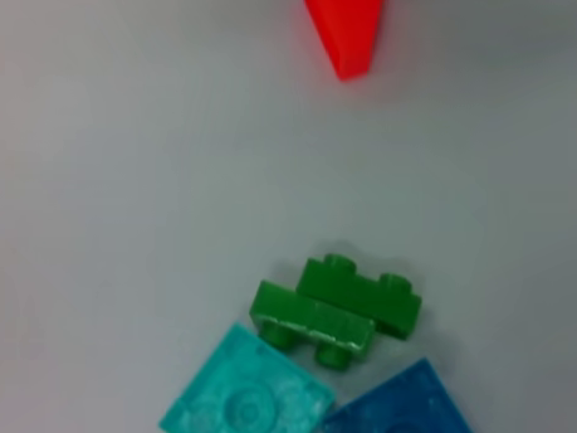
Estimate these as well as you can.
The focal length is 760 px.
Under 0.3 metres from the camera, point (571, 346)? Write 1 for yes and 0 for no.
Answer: 1
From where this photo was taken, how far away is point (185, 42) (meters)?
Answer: 0.233 metres
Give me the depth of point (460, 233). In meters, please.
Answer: 0.208 metres
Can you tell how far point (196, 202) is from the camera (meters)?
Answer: 0.215 metres
